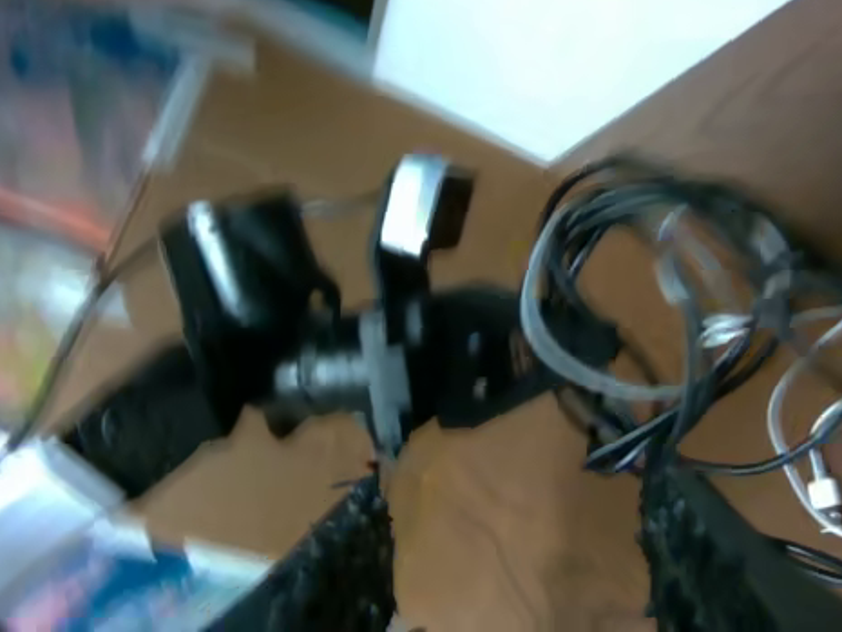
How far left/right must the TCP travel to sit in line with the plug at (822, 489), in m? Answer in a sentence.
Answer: The left-right offset of the plug at (822, 489) with respect to the end effector is 0.17 meters right.
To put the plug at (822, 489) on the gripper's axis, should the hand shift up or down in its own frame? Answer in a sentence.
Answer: In the gripper frame, pointing straight at the plug at (822, 489) requires the gripper to move down.
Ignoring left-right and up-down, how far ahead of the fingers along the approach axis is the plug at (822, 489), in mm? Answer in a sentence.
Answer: The forward offset of the plug at (822, 489) from the gripper's fingertips along the gripper's pointing direction is 171 millimeters.
